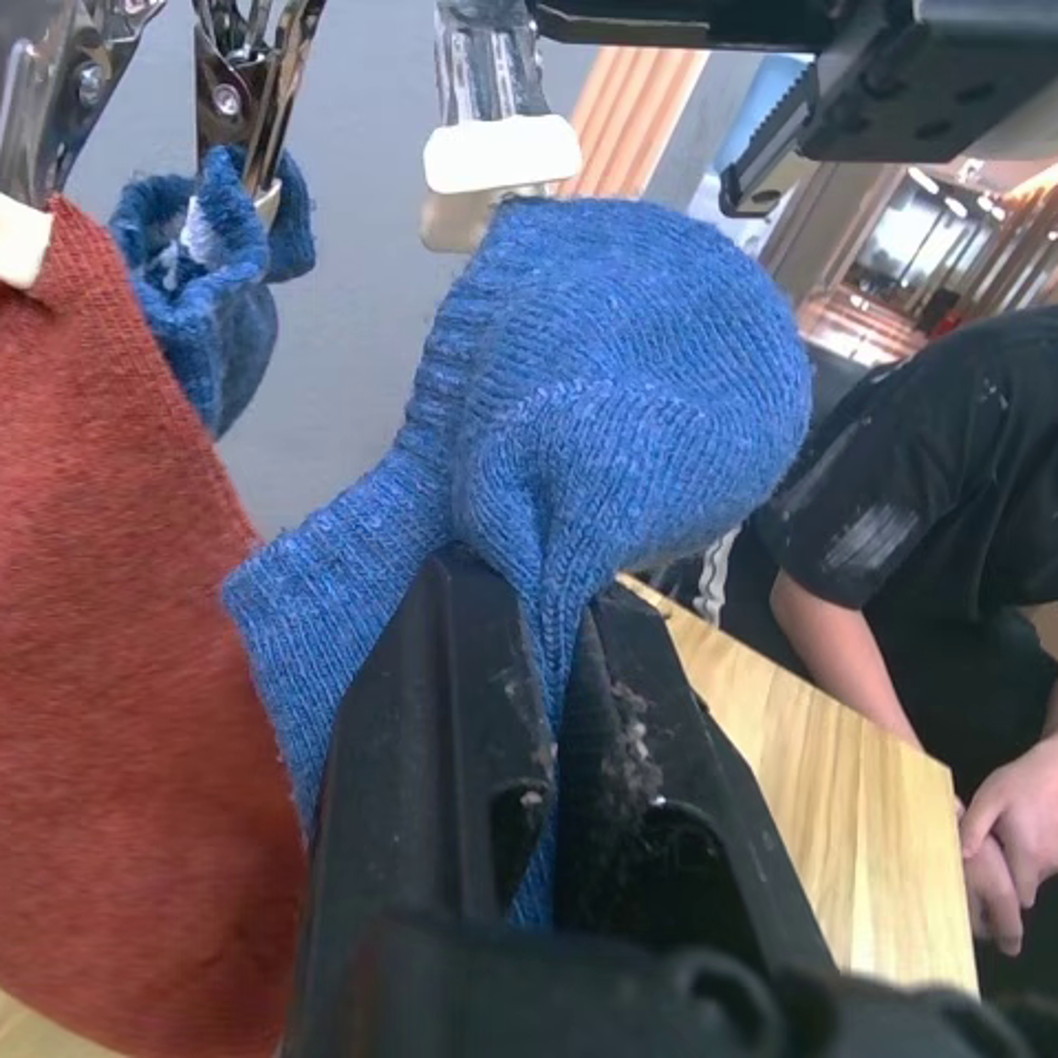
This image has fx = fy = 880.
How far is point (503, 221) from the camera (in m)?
0.117
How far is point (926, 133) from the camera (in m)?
0.143
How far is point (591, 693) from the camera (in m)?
0.071
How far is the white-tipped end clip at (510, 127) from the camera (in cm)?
12.3
